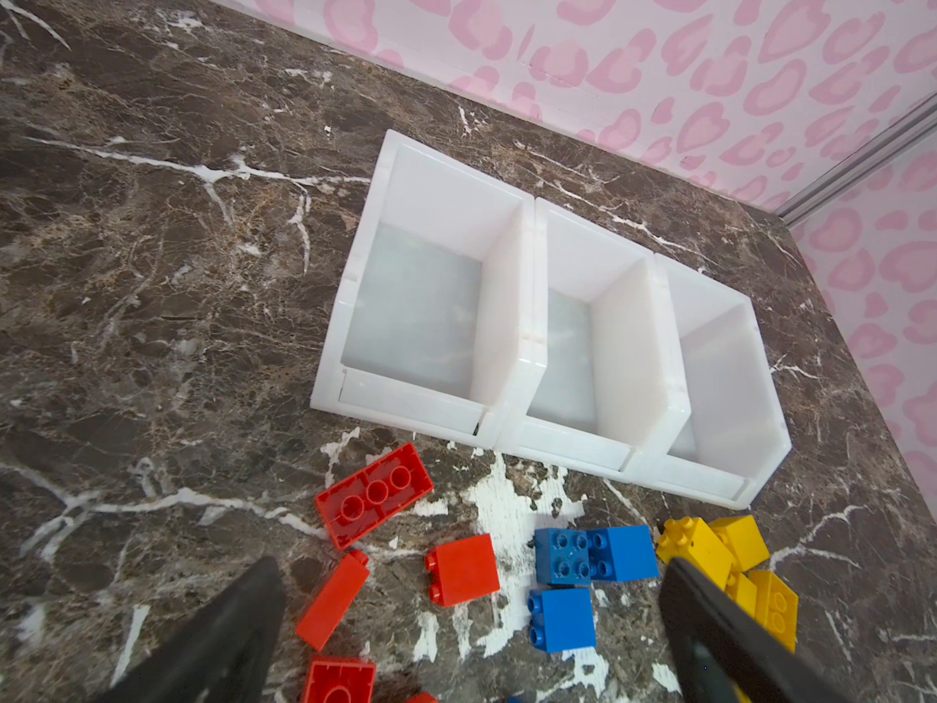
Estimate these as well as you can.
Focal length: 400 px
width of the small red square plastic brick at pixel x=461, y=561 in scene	4.1 centimeters
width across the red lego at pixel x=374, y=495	3.1 centimeters
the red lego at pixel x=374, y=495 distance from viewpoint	24.1 centimeters
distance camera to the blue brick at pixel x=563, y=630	25.4 centimeters
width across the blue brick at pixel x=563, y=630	4.3 centimeters
